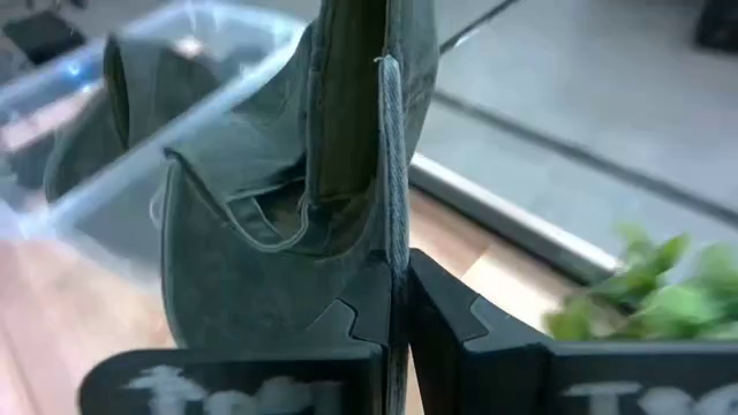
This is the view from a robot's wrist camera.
Input: How far away does pixel (622, 19) sit from the point where this was shot? In cm, please. Just the number.
Output: 223.4
Input: does pixel (278, 309) sit closer to the lens than pixel (649, 200) does
True or false?
Output: true
Input: Which of pixel (174, 65) and pixel (607, 181) is at the front, depth-wise?
Output: pixel (174, 65)
Input: If I'm looking through this camera, how far away is pixel (32, 370)? In cm, please. Just the number.
Output: 31.0
Input: What's the z-distance of pixel (480, 210) from the camera? In cm, please. Just the number.
Output: 35.5
Input: Could you tell me how far apart pixel (174, 65) and pixel (649, 200) really are? In cm, please. Just the number.
Output: 164.0
